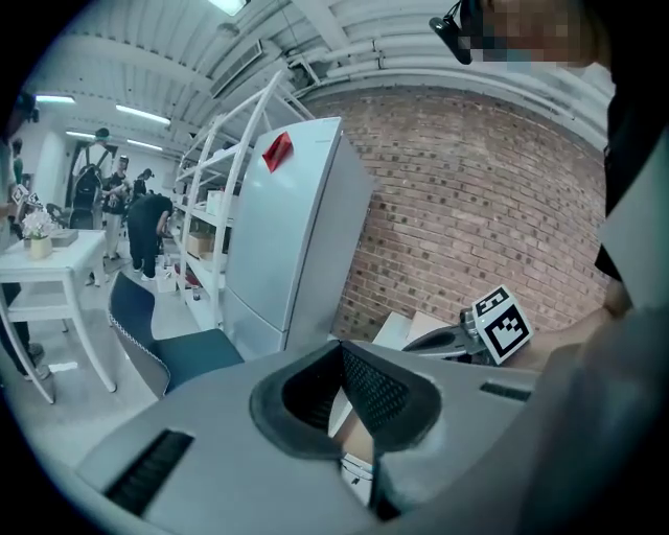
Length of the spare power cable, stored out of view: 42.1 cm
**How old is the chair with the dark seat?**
Can't tell from the photo

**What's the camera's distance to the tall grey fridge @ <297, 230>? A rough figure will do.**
Approximately 526 mm.

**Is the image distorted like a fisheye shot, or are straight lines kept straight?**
Distorted, fisheye look

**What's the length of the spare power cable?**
42.1 cm

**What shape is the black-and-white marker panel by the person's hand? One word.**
Square

